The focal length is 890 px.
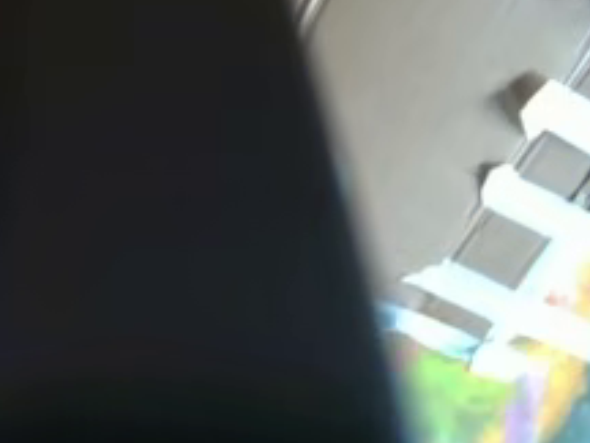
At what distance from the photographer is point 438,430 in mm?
1310

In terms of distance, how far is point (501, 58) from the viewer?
1.008m

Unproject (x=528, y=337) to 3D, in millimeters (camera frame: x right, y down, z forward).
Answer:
(293, 145, 1241)

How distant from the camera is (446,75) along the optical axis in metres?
1.007

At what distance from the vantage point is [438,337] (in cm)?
121.6

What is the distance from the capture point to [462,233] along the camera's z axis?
1.132 metres

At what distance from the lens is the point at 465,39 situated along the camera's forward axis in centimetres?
98.8

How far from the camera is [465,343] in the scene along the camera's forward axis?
1.229 m

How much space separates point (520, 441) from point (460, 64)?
0.599 meters

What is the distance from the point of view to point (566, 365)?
4.185 feet

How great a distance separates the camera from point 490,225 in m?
1.131

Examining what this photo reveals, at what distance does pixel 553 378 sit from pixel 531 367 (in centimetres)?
3.9

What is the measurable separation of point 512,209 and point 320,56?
1.040 feet

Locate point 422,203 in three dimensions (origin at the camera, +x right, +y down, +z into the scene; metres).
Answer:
(0.145, -0.024, 1.097)

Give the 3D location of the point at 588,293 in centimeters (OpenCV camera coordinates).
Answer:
(36.1, 8.6, 121.4)

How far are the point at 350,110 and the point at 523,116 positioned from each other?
7.69 inches
